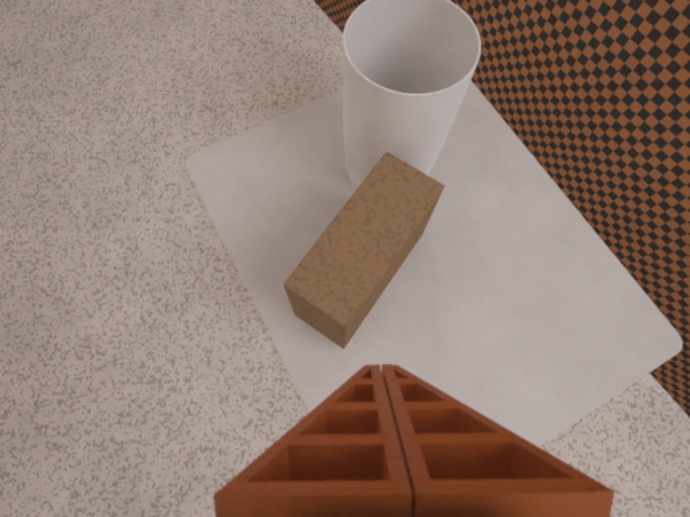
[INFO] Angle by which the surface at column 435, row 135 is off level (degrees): 88°
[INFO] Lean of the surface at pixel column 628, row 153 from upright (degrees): 0°
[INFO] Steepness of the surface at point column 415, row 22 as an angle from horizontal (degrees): 89°
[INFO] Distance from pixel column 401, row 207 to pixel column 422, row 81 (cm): 15 cm
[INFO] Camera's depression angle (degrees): 70°
